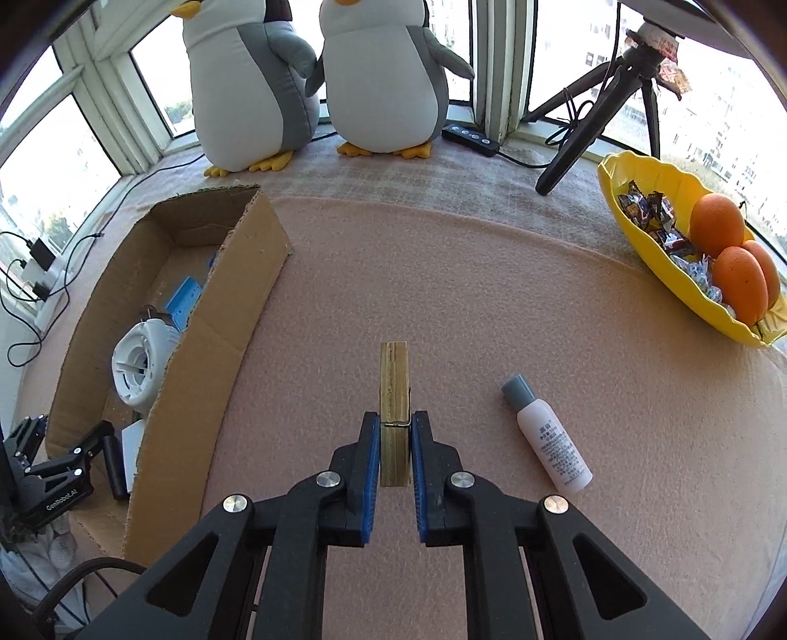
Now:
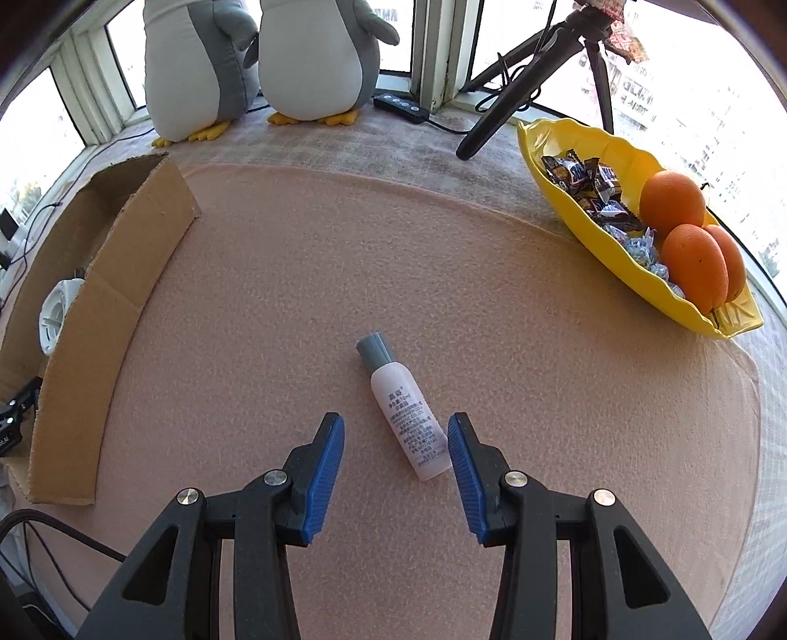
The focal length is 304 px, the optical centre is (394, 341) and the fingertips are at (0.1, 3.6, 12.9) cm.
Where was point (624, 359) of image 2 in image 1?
[693, 376]
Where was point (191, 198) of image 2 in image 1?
[284, 234]
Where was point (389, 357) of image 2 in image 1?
[533, 396]
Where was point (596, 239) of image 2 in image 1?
[669, 272]
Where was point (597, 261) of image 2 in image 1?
[670, 292]
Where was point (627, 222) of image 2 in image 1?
[684, 248]
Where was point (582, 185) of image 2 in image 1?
[649, 219]
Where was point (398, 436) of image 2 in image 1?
[546, 462]
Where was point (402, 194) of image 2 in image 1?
[502, 234]
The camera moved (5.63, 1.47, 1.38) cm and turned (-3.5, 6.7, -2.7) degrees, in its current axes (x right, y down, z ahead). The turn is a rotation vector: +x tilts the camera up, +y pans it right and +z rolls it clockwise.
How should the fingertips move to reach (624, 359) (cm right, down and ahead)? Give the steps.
Match in image 1: (693, 376)
Lens distortion: too large to triangulate
Estimated depth ~ 15.8 cm
Right of the camera ~ 15.2 cm
Down from the camera ~ 1.2 cm
From the fingertips = (right, down, depth) - fingertips = (15.2, 1.2, 15.8) - (0.1, 3.6, 12.9) = (15.1, -2.4, 2.9) cm
Between the fingers? no
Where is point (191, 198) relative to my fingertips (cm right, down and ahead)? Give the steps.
Match in image 1: (284, 234)
Lens distortion: too large to triangulate
Estimated depth ~ 18.0 cm
Right of the camera ~ -16.0 cm
Down from the camera ~ -11.2 cm
From the fingertips = (right, down, depth) - fingertips = (-16.0, -11.2, 18.0) - (0.1, 3.6, 12.9) = (-16.1, -14.8, 5.1) cm
Between the fingers? no
